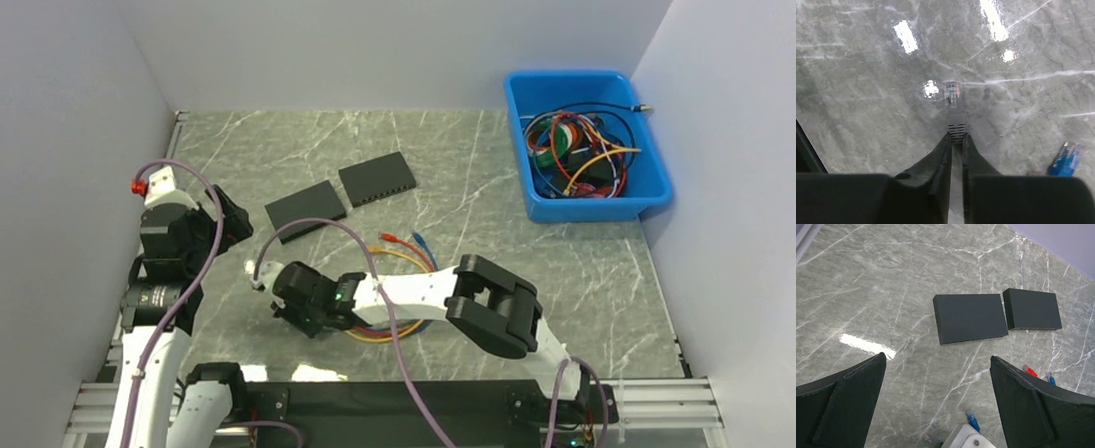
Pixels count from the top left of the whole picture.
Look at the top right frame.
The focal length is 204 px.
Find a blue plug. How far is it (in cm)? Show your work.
Pixel: (1065, 158)
Opposite edges: (1056, 155), (1076, 166)
Size in the image = sqrt((1076 - 1056)^2 + (166 - 155)^2) = 23 px
True size: about 1.6 cm
Depth = focal length * true size / size in the image = 204 * 1.6 / 23 = 14.2 cm
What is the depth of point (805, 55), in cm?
14.9
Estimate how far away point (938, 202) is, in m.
0.072
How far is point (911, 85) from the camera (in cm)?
14.8
